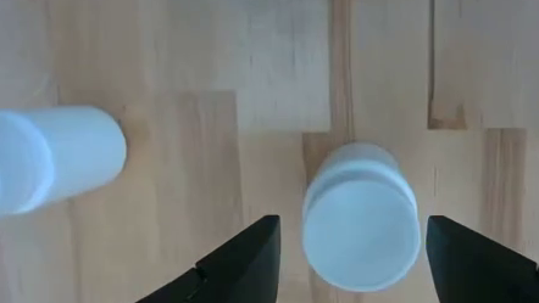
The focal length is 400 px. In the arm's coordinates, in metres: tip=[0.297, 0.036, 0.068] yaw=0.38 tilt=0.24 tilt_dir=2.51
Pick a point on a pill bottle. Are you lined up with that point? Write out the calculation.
Pill bottle: pixel (359, 215)
Spot straight below the gripper: (363, 230)
Gap right in the picture ≈ -0.001 m
Gap up in the picture ≈ 0.005 m
Picture right, in the arm's axes = (cos(yaw), sin(yaw)) = (cos(0.38), sin(0.38)) = (0.929, 0.371)
Picture up, in the arm's axes = (-sin(yaw), cos(yaw)) = (-0.371, 0.929)
Move = gap right × picture right + gap up × picture up = -0.001 × (0.929, 0.371) + 0.005 × (-0.371, 0.929) = (-0.003, 0.004) m
Goal = tip + move = (0.297, 0.036) + (-0.003, 0.004) = (0.294, 0.040) m
Length of the move = √((-0.003)² + 0.004²) = 0.005 m
Lined up (within 0.02 m)? 0.005 < 0.02, so yes
